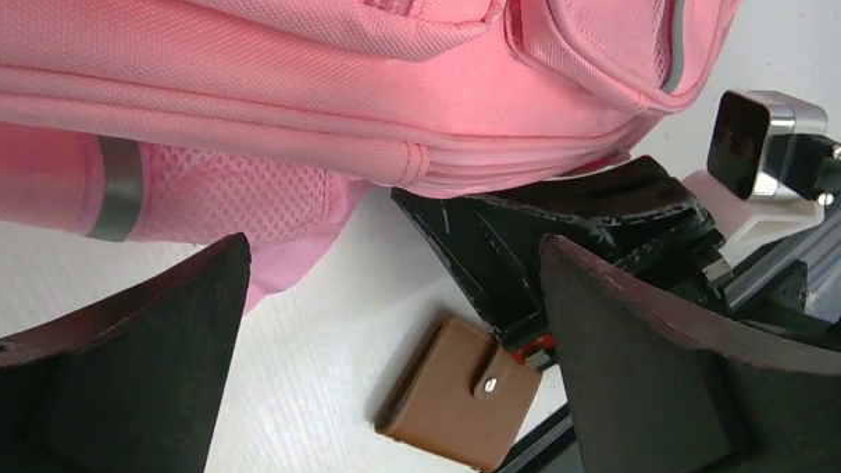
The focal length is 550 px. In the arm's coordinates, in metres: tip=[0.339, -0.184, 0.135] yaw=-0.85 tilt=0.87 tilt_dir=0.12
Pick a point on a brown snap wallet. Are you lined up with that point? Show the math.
Brown snap wallet: at (459, 393)
Where the gripper would land if lowered vertically: (243, 184)
Gap right in the image ≈ 0.121 m
Gap up in the image ≈ -0.141 m
Image right, in the arm's axes = (cos(yaw), sin(yaw)) = (cos(-0.85), sin(-0.85)) = (0.660, -0.751)
Image up, in the arm's axes = (-sin(yaw), cos(yaw)) = (0.751, 0.660)
Move = gap right × image right + gap up × image up = 0.121 × (0.660, -0.751) + (-0.141) × (0.751, 0.660) = (-0.026, -0.184) m
Goal = tip + move = (0.339, -0.184) + (-0.026, -0.184) = (0.313, -0.368) m
Length of the move = √((-0.026)² + (-0.184)²) = 0.186 m
Lined up (within 0.02 m)? 0.186 ≥ 0.02, so no
